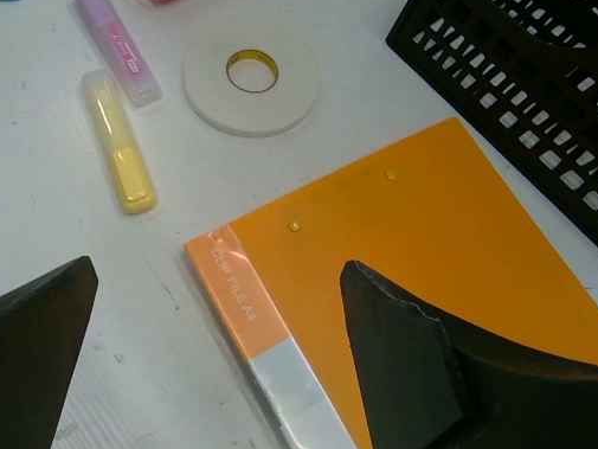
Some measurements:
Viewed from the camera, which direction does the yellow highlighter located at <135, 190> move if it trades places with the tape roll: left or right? right
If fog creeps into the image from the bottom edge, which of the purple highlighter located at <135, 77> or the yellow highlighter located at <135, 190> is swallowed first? the yellow highlighter
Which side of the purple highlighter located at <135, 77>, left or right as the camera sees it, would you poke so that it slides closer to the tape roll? left
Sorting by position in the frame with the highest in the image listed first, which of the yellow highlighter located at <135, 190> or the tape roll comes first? the tape roll
